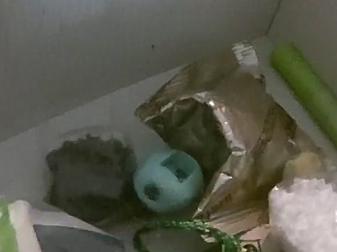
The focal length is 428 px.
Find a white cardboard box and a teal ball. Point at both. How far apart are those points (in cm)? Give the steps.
White cardboard box: pixel (19, 60), depth: about 18.2 cm
Teal ball: pixel (169, 181), depth: about 18.7 cm
Offset in the image plane: about 8.7 cm
Depth offset = 18.7 - 18.2 = 0.5 cm
Straight-line distance = sqrt(offset in the image plane^2 + depth offset^2) = sqrt(8.7^2 + 0.5^2) = 8.7 cm
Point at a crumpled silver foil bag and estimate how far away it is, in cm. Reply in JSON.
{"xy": [214, 117], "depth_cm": 18.5}
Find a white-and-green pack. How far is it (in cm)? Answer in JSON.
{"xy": [5, 237], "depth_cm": 13.9}
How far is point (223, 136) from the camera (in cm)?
18.3
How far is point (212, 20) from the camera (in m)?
0.232
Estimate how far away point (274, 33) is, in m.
0.266
